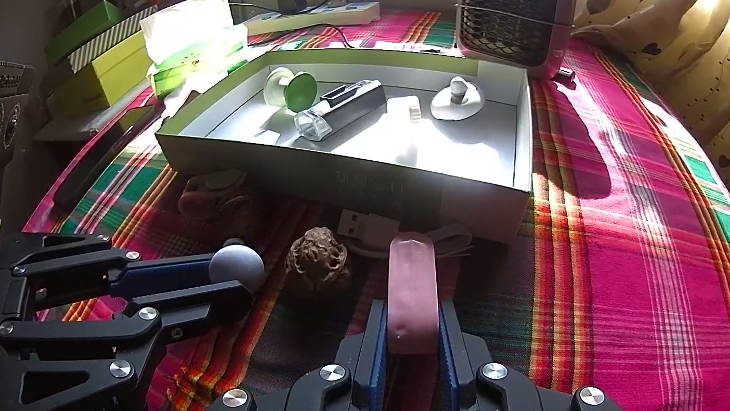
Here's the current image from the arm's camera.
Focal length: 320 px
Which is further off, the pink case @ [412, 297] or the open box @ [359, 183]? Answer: open box
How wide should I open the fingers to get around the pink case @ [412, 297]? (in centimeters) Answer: 1.8
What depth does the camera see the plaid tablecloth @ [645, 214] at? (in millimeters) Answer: 166
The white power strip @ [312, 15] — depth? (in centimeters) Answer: 41.3
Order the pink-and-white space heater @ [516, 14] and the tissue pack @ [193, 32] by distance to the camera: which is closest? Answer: pink-and-white space heater
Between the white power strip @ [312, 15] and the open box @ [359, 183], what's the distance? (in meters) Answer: 0.439
